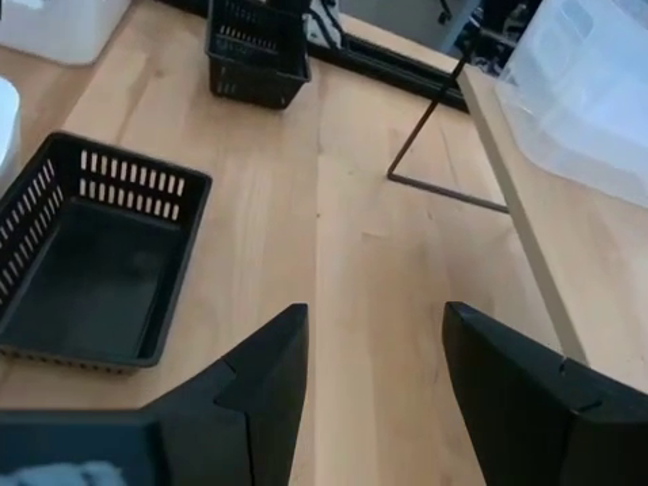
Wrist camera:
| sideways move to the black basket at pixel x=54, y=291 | left 192 mm |
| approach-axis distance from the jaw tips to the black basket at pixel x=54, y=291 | 160 mm |
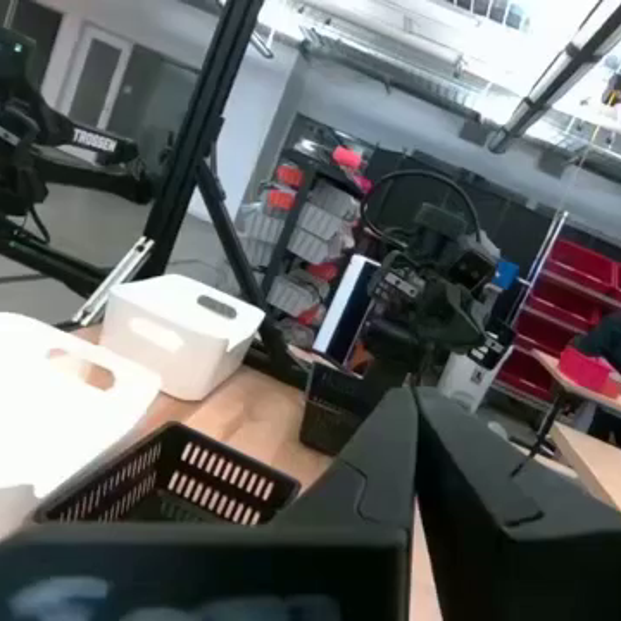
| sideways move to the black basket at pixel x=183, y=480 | left 139 mm |
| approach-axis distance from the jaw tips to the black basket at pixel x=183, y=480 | 251 mm |
